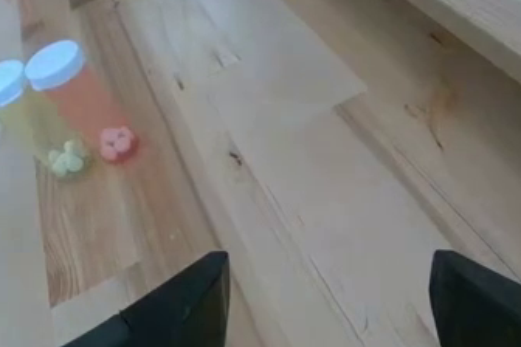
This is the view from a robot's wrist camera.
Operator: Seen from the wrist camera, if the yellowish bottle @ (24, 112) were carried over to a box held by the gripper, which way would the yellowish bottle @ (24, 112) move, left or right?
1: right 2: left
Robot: 1
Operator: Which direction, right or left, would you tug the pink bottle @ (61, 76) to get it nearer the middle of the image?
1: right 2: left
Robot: 1
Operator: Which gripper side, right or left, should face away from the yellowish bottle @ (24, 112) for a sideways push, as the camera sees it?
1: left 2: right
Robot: 2
